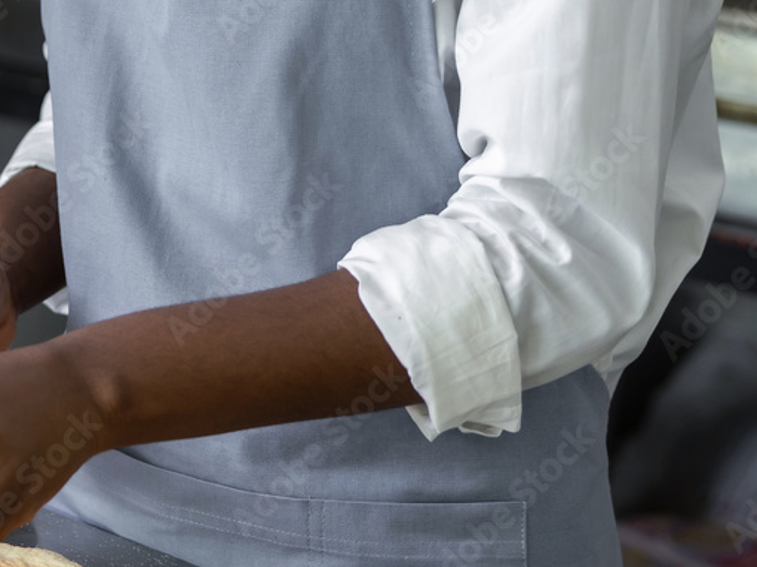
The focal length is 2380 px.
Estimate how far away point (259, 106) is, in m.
1.20
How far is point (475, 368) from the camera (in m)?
1.09
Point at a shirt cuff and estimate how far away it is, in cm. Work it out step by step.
Position in the image: (444, 324)
Endpoints: (397, 226), (497, 434)
Size in pixels = √((497 − 397)² + (434 − 226)²) = 231 px
Physical size ≈ 10.5 cm
Distance from the camera = focal length × physical size ÷ size in pixels = 2380 × 10.5 ÷ 231 = 108.2 cm
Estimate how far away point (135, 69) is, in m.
1.25
